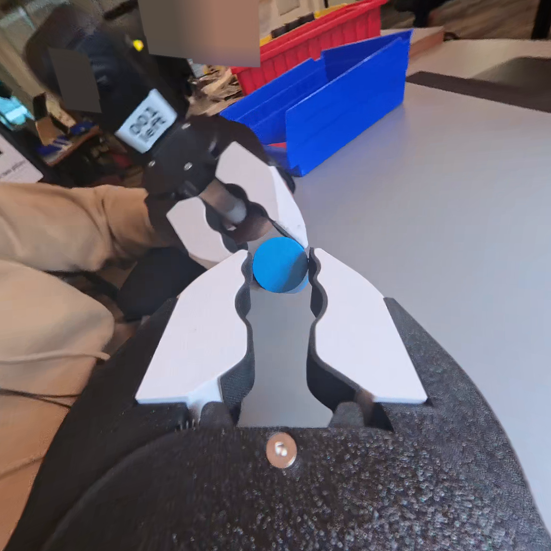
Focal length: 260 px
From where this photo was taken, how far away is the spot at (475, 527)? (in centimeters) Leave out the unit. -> 4.1
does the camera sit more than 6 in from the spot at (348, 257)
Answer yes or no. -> Yes
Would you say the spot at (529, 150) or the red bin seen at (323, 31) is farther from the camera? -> red bin seen at (323, 31)
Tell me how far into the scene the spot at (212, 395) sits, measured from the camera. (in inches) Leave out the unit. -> 2.6
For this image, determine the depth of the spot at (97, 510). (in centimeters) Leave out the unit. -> 4.4
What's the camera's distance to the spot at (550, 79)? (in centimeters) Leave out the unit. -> 35.1
